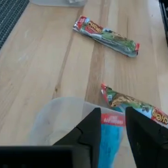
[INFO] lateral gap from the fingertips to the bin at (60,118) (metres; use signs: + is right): -0.06
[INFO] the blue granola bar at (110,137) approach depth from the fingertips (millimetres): 17
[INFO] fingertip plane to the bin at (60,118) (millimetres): 82
